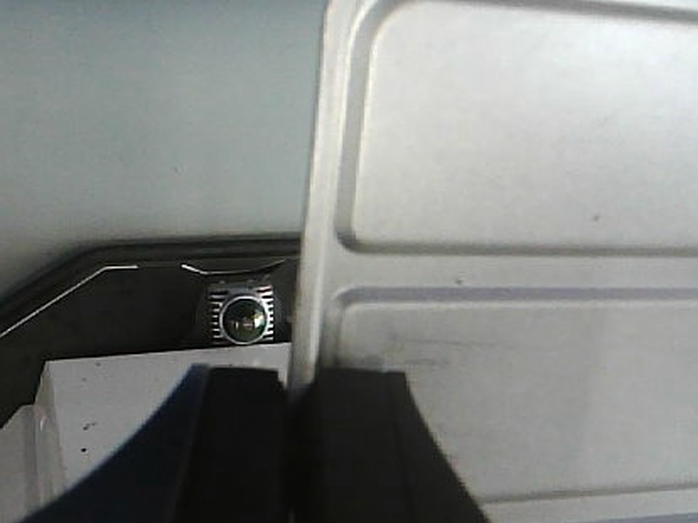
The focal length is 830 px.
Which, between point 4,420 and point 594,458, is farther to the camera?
point 4,420

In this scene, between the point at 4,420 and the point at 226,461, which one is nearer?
the point at 226,461

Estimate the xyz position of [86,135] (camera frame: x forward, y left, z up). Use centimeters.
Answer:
(89.1, 28.7, 13.8)

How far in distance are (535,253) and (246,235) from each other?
38.84 inches

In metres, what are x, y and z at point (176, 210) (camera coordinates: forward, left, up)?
(0.957, 0.201, 0.060)

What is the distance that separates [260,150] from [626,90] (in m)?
0.894

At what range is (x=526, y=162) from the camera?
117 mm

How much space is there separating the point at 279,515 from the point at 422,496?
0.051 feet

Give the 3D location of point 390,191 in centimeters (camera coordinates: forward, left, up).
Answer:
(11.4, -0.6, 1.0)

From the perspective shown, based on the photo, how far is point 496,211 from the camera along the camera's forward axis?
0.388ft

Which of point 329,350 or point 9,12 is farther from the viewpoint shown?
point 9,12

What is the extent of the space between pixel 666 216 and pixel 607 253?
10 mm

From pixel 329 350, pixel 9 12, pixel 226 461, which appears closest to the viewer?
pixel 226 461

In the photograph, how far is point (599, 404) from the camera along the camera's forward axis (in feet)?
0.437

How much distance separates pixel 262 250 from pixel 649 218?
2.969 ft

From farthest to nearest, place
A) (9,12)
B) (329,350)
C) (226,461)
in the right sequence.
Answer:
1. (9,12)
2. (329,350)
3. (226,461)

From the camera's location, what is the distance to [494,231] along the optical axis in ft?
0.391

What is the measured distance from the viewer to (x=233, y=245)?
100.8 centimetres

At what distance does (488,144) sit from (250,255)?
89.9cm

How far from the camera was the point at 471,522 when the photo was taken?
0.292 ft

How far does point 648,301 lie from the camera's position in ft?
0.423

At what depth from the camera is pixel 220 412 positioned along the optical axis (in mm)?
107

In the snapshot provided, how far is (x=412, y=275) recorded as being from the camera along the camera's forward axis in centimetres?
11.8
